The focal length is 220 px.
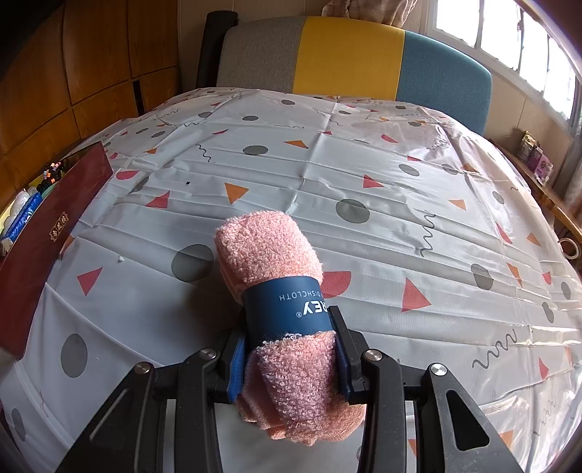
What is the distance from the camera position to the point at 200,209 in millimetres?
175

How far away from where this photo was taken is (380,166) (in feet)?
0.810

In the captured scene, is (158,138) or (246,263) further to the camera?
(158,138)

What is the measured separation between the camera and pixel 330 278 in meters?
0.142

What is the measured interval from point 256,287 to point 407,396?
0.260 ft

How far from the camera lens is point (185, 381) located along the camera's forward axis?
6.1cm

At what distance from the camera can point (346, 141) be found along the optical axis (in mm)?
290

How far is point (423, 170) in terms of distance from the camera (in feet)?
0.839

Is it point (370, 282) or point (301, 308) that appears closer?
point (301, 308)

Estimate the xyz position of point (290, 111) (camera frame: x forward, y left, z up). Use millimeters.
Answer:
(393, -2, 293)

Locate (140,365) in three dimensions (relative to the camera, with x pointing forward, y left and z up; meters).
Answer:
(0.063, 0.056, -0.042)

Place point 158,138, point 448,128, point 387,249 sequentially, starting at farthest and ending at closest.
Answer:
point 448,128 → point 158,138 → point 387,249

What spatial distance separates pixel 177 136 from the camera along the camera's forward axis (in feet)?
0.956

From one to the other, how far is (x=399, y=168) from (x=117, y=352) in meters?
0.336

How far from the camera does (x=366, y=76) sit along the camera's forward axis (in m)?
0.561

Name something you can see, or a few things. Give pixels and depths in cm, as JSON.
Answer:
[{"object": "tabletop", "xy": [327, 164], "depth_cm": 23.5}, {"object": "rolled pink dishcloth", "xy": [271, 255], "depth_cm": 10.4}]

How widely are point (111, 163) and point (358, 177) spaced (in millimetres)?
355

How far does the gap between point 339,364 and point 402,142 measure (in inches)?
15.27
